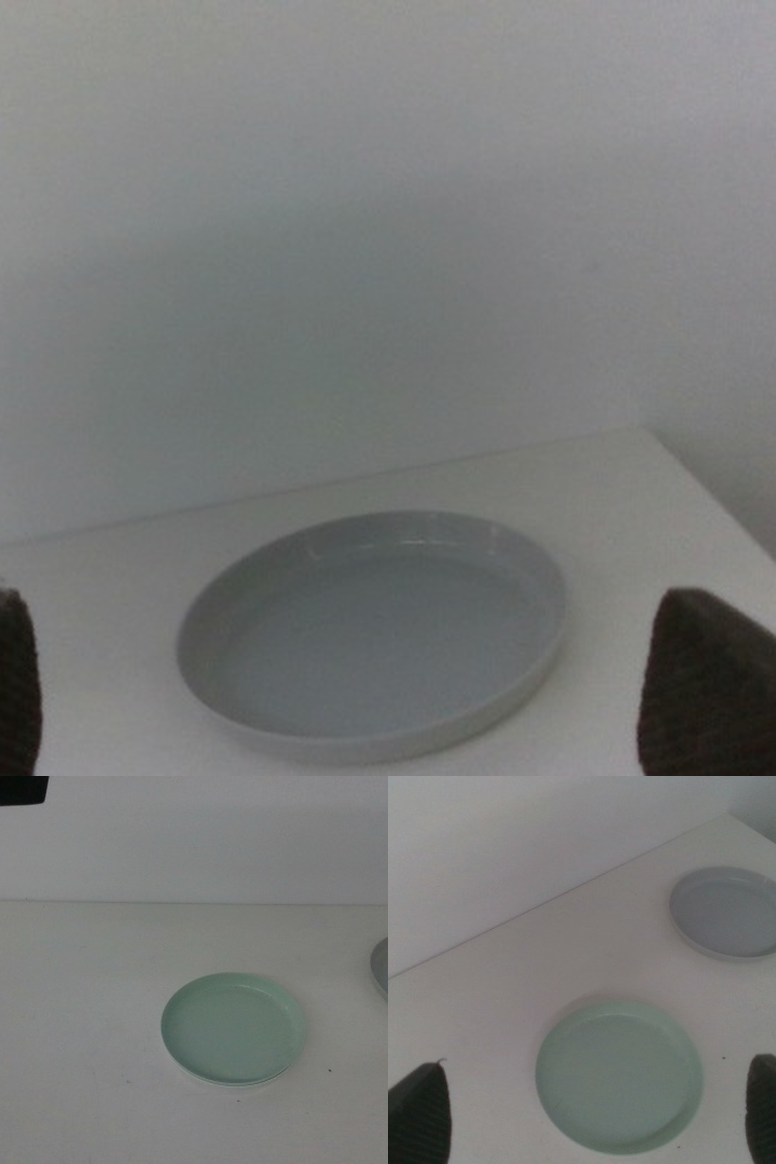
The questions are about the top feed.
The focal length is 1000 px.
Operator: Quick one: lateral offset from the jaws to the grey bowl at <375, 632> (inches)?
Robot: Right 1.4 in.
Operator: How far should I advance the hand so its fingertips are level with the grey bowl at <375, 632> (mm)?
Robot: Approx. 317 mm.
